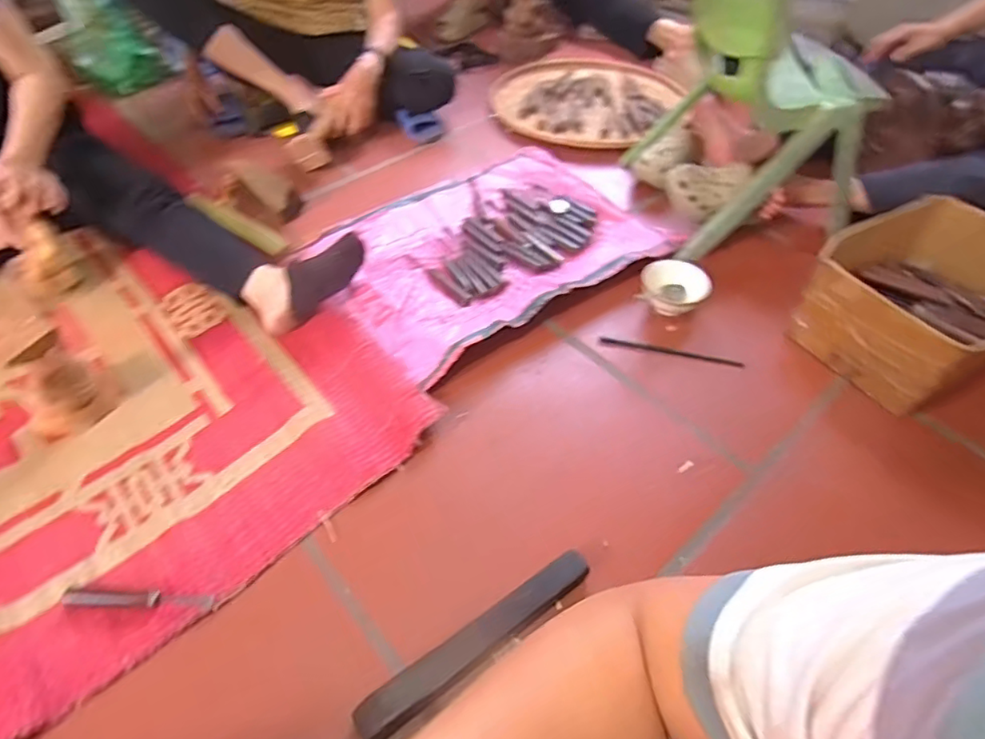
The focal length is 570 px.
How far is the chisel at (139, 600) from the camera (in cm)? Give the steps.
Opposite edges: (61, 596), (216, 601)
Physical span ~ 18.7 cm
Span in pixels = sqrt((216 - 61)**2 + (601 - 596)**2) = 155 px
Distance = focal length * physical span / span in pixels = 570 * 18.7 / 155 = 68.8 cm
